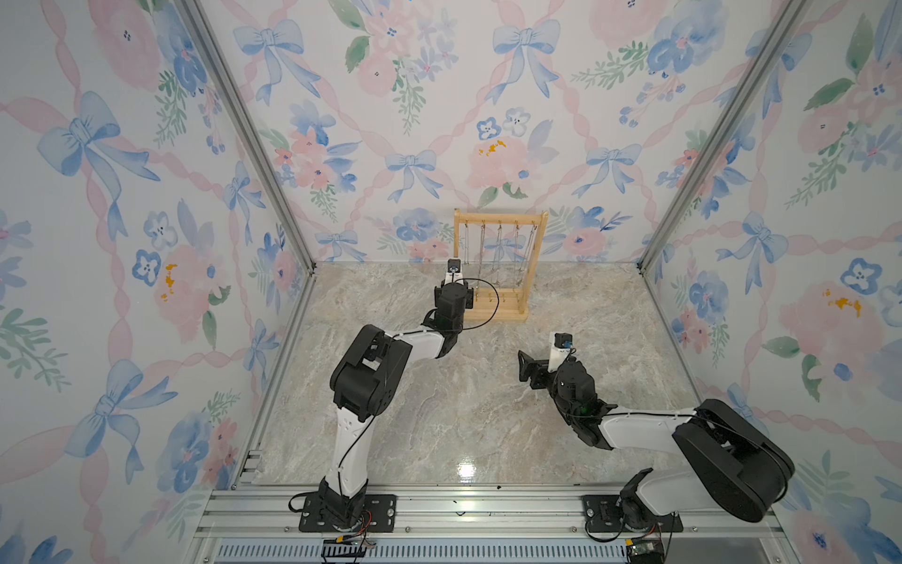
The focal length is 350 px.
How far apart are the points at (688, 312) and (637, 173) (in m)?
0.437
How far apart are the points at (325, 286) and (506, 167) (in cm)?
69.2
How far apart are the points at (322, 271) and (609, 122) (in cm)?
98.7
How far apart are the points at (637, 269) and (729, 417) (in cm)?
85.8
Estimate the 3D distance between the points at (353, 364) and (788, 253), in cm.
89.9
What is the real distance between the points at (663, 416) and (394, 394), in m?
0.428
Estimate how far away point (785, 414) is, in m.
0.729
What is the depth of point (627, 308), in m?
1.117
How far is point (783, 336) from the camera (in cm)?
73.3
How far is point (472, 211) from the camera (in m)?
1.102
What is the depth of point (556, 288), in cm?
117.1
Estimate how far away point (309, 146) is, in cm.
94.0
